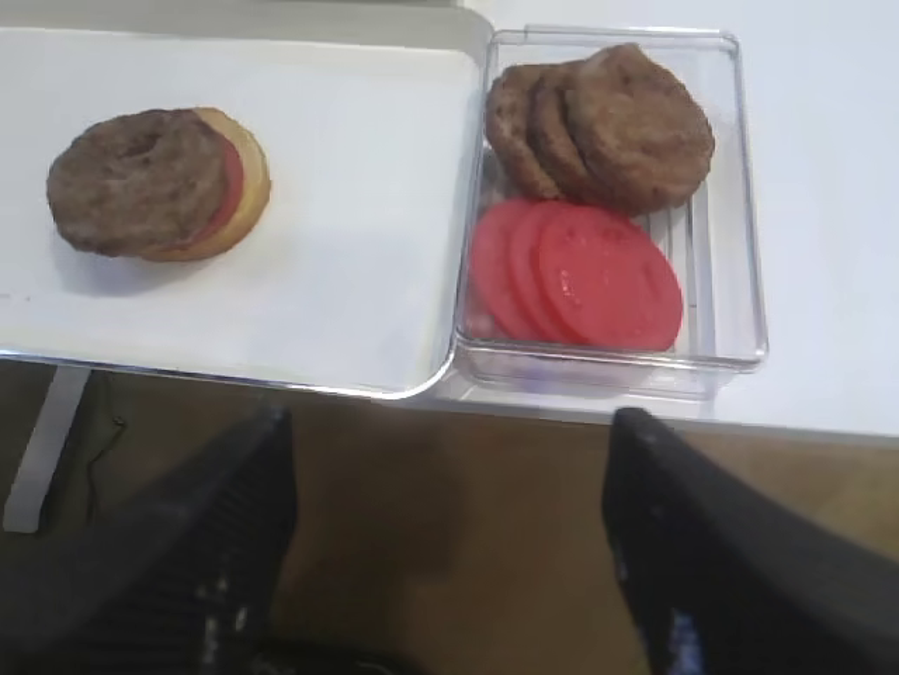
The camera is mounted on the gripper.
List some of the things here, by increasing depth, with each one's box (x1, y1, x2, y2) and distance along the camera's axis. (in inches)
1. red tomato slice: [508, 201, 579, 343]; 12.6 in
2. red tomato slice: [471, 200, 542, 340]; 12.6 in
3. red tomato slice: [538, 207, 683, 350]; 12.9 in
4. brown burger patty: [528, 62, 601, 202]; 13.1 in
5. brown burger patty: [566, 44, 715, 214]; 13.4 in
6. brown burger patty: [485, 65, 563, 200]; 13.6 in
7. brown burger patty: [46, 110, 228, 256]; 13.9 in
8. clear plastic container: [455, 28, 768, 399]; 14.4 in
9. red tomato slice: [171, 134, 244, 250]; 14.6 in
10. white tray: [0, 0, 490, 398]; 16.4 in

